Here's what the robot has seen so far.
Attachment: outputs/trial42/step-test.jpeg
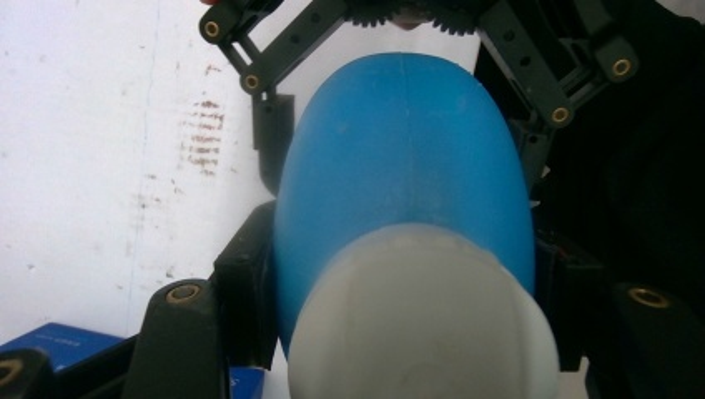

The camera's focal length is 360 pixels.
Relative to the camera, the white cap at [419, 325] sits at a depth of 0.05 meters.
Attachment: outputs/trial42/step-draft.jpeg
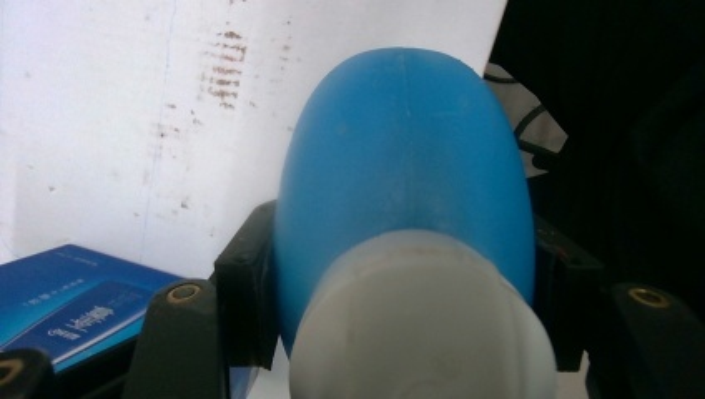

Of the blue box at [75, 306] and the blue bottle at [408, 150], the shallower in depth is the blue bottle.
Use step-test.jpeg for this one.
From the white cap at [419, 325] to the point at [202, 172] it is 0.35 meters.
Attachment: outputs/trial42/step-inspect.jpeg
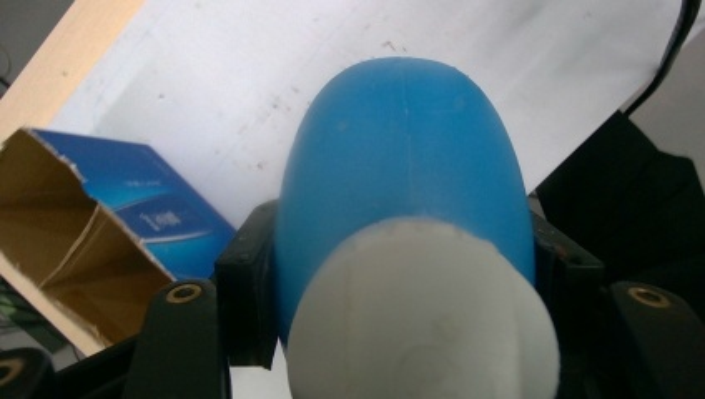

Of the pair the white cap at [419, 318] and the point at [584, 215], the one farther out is the point at [584, 215].
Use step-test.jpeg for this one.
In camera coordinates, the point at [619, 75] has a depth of 0.12 meters.
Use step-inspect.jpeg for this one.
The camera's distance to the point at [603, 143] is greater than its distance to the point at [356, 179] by 0.47 meters.
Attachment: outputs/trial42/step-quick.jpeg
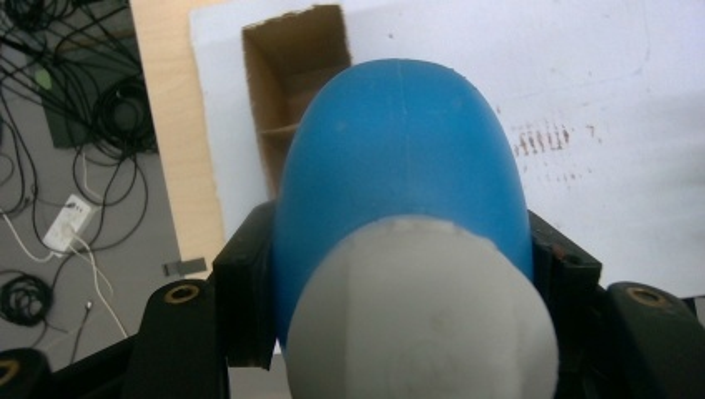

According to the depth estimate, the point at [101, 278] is 1.27 meters from the camera.
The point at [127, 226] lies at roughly 1.25 meters from the camera.
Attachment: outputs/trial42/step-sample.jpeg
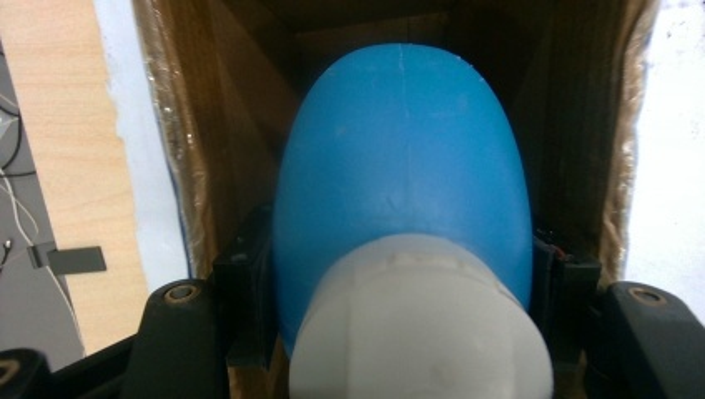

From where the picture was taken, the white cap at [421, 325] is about 0.05 meters away.
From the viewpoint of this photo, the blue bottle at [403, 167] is 0.07 meters away.
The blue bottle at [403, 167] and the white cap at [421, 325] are 0.03 meters apart.
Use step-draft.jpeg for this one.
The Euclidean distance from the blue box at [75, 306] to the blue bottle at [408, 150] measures 0.36 meters.
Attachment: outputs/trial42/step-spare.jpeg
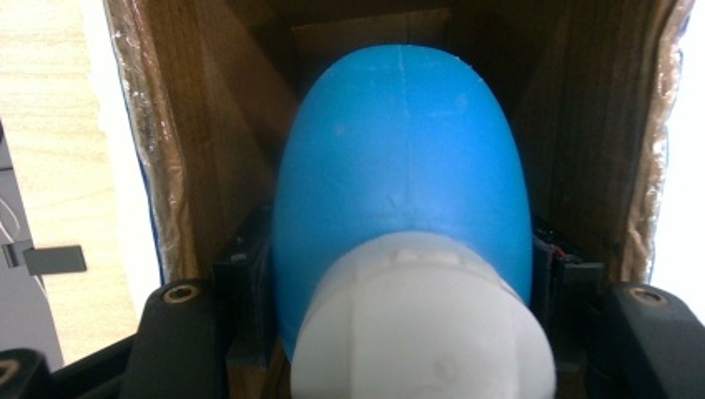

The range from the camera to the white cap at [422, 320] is 0.05 meters.
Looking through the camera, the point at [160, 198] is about 0.07 meters away.
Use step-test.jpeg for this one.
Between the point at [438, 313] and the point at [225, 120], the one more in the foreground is the point at [438, 313].
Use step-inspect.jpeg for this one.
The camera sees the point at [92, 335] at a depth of 0.32 meters.
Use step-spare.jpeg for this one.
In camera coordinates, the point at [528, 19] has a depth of 0.11 meters.
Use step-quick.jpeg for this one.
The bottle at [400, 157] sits 0.07 meters from the camera.
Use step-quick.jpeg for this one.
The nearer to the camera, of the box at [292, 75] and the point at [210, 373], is the point at [210, 373].
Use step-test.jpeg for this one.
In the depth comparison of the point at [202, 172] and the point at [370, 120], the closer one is the point at [370, 120].
